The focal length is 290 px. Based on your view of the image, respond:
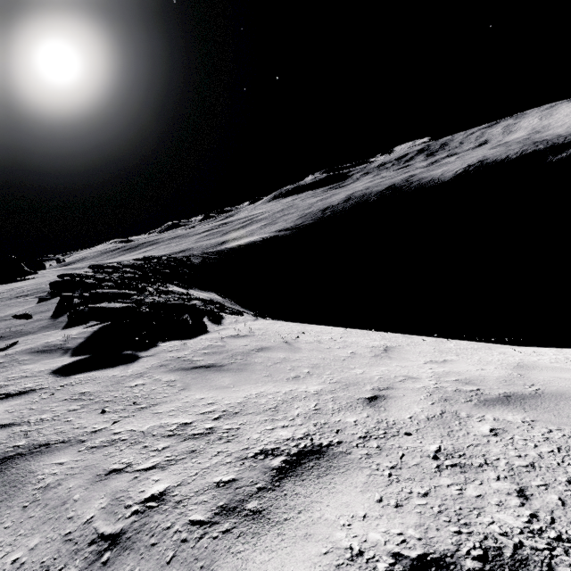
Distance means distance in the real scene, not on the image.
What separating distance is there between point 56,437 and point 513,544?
3.29 m

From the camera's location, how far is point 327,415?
2752 millimetres

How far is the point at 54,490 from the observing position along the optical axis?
70.3 inches

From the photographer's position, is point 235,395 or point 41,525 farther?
point 235,395

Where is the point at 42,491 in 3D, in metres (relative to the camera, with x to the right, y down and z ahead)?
(-1.53, 1.30, 1.80)

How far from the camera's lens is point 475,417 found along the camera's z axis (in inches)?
99.0

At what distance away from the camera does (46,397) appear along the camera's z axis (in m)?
3.61

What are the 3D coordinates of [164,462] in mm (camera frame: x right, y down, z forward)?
(-850, 1245, 2008)

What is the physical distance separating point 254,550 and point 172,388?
10.0 feet

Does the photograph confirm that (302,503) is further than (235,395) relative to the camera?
No

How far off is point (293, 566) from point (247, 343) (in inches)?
199

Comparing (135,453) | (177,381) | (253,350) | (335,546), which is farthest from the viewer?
(253,350)

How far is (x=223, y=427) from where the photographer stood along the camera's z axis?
2574 mm

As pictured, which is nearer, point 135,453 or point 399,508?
point 399,508

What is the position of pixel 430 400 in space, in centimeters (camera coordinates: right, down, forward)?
(154, 122, 304)

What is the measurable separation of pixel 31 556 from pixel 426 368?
4678 mm

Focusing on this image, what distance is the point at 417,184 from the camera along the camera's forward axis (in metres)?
77.7

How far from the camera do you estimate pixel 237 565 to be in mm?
1185

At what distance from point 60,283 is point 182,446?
1610cm

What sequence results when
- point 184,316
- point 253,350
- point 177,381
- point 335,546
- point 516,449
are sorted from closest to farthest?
1. point 335,546
2. point 516,449
3. point 177,381
4. point 253,350
5. point 184,316

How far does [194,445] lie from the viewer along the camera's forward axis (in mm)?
2250

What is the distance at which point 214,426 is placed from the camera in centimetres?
263

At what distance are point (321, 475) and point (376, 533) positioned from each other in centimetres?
51
